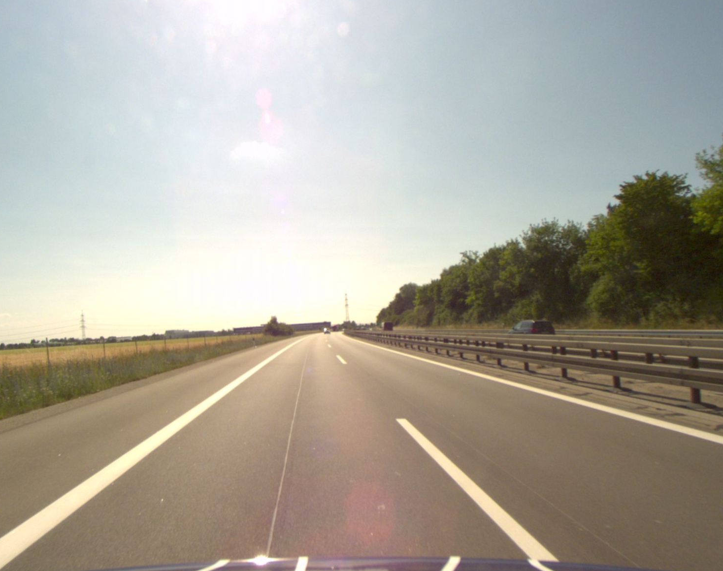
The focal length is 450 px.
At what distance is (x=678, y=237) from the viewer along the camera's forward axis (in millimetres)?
35501

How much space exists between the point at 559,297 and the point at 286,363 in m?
37.4

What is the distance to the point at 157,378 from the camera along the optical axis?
51.1ft

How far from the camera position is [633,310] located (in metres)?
37.0

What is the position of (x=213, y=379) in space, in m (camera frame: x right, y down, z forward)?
(-5.16, 3.22, 14.57)

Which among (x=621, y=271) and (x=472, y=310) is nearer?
(x=621, y=271)

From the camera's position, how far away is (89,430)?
6942mm

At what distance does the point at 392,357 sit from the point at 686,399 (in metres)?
14.7

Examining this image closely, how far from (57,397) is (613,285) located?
1611 inches

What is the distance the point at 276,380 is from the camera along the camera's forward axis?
14001 millimetres

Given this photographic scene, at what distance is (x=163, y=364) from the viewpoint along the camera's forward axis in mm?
19008

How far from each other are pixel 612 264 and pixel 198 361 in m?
33.3

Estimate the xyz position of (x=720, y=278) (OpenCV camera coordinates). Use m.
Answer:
(22.58, -0.15, 32.38)

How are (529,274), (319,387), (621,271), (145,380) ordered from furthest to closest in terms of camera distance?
(529,274) > (621,271) > (145,380) > (319,387)

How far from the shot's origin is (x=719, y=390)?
24.4 feet

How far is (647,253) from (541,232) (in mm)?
15291

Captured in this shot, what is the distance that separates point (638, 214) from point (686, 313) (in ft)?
25.8

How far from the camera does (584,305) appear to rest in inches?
1746

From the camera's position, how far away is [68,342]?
15476 millimetres

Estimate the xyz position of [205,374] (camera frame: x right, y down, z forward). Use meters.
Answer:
(-6.00, 3.40, 16.09)

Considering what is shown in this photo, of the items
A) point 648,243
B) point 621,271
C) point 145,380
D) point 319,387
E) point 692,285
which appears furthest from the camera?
point 621,271

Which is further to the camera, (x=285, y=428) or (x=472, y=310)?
(x=472, y=310)

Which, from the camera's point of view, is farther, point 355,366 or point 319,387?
point 355,366
